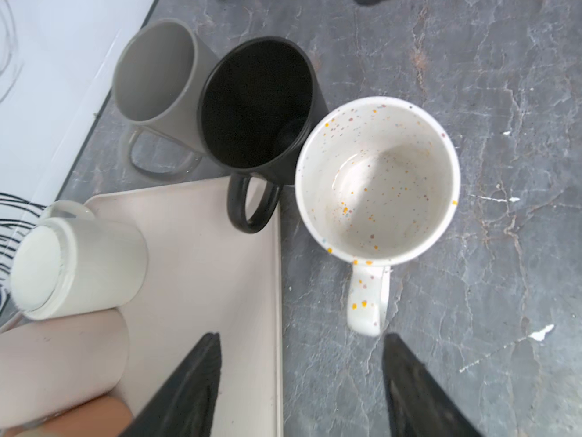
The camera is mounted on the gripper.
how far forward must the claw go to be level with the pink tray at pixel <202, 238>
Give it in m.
The approach-axis offset between the TCP and the pink tray at pixel <202, 238> is 0.185 m.
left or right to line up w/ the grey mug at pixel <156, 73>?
For alignment with the grey mug at pixel <156, 73>, the direction of travel is left.
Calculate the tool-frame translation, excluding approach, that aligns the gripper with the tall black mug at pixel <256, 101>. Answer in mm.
The alignment correction needed for the tall black mug at pixel <256, 101> in the tool frame is 35 mm left and 30 mm up.
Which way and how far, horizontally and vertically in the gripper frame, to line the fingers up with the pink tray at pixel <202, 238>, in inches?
The in-plane displacement from the gripper axis to the pink tray at pixel <202, 238> amounts to 3.9 in left and 3.9 in down.
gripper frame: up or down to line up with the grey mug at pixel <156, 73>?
To aim directly at the grey mug at pixel <156, 73>, the end effector must shift, in its own frame, up.
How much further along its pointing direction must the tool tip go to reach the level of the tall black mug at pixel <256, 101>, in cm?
Moving straight along its axis, the tool tip reaches the level of the tall black mug at pixel <256, 101> after 18.9 cm.
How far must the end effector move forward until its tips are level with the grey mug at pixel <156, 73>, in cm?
The forward distance from the fingertips along the approach axis to the grey mug at pixel <156, 73> is 19.5 cm.
